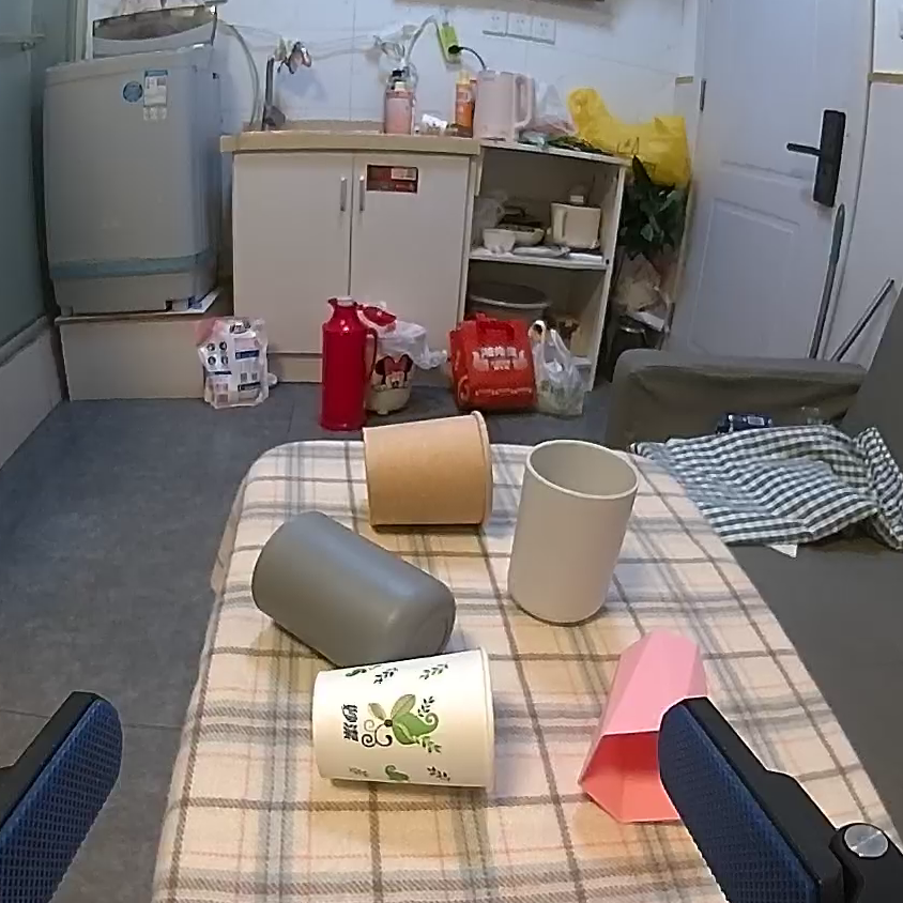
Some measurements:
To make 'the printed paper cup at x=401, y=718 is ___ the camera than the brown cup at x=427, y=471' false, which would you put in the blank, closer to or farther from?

Farther from.

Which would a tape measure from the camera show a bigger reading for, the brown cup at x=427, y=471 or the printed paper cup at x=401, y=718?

The brown cup.

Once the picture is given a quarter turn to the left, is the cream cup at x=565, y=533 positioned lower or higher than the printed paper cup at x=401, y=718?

Higher.

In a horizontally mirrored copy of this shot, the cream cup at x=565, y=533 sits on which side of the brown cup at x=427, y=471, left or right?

Left.

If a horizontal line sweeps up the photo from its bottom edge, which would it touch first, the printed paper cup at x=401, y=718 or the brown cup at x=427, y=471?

The printed paper cup.

